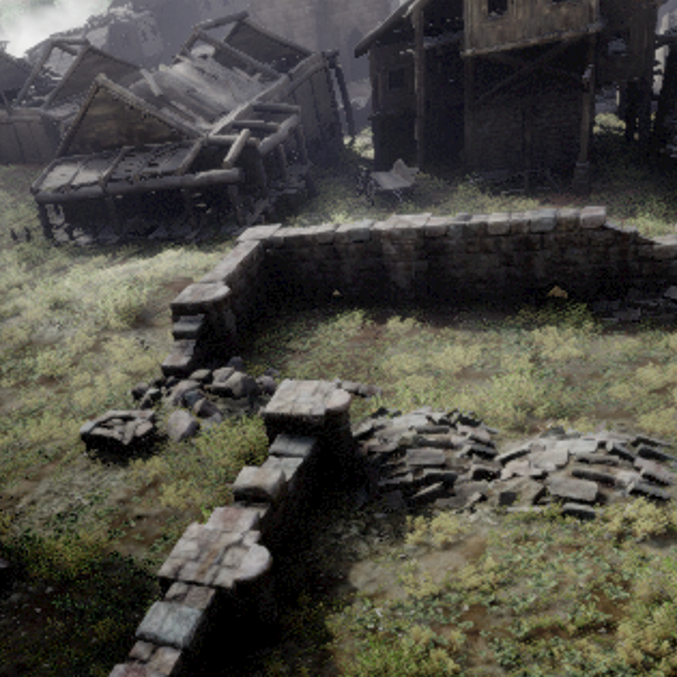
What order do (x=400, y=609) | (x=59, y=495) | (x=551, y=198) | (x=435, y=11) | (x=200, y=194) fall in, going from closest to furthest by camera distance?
(x=400, y=609), (x=59, y=495), (x=551, y=198), (x=200, y=194), (x=435, y=11)

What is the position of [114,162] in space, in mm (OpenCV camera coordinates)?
(-10592, -8144, 32861)

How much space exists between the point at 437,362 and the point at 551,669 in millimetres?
10363

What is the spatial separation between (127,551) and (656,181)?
1115 inches

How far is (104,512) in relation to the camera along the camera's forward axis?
1360 centimetres

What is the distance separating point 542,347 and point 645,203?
44.3 feet

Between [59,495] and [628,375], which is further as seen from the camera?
[628,375]

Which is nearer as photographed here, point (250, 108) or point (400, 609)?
point (400, 609)

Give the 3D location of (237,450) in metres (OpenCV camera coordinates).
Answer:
(-2.32, 2.55, 15.39)

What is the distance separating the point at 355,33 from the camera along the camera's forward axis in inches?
2592

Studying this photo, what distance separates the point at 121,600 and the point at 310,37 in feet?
193

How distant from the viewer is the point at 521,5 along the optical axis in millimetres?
31659

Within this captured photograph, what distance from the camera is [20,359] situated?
2082 cm

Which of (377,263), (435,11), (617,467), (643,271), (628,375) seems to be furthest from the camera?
(435,11)

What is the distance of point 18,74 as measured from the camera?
56.0 meters

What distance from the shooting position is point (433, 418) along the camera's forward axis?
15.5 metres

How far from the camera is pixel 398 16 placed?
36.7 meters

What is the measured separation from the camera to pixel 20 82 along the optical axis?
56.2 m

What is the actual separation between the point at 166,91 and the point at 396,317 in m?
19.5

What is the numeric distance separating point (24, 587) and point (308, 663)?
18.9 ft

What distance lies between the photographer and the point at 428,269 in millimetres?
22790

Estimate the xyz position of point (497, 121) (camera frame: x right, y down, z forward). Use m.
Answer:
(6.96, -9.64, 35.75)

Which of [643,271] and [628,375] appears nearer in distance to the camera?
[628,375]
